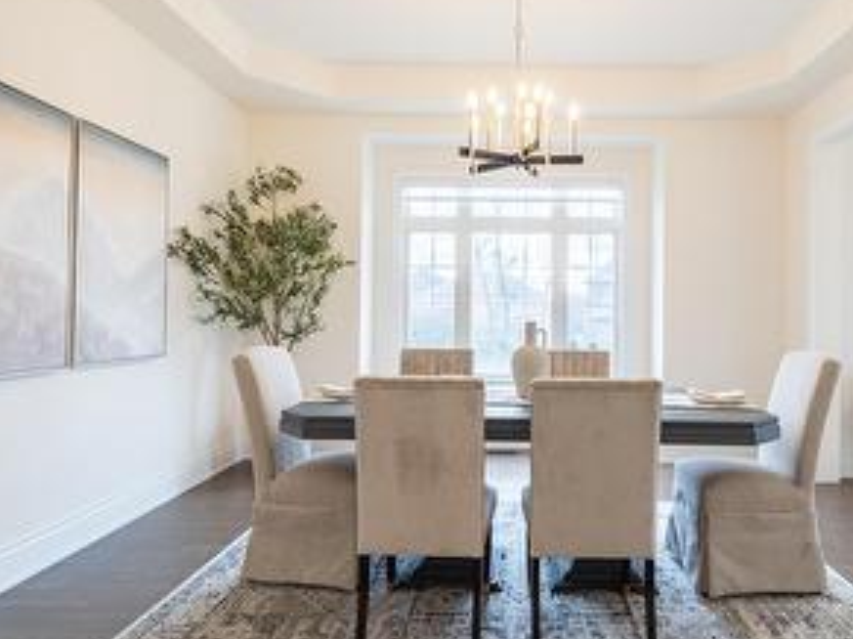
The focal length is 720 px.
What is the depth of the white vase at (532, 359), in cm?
330.3
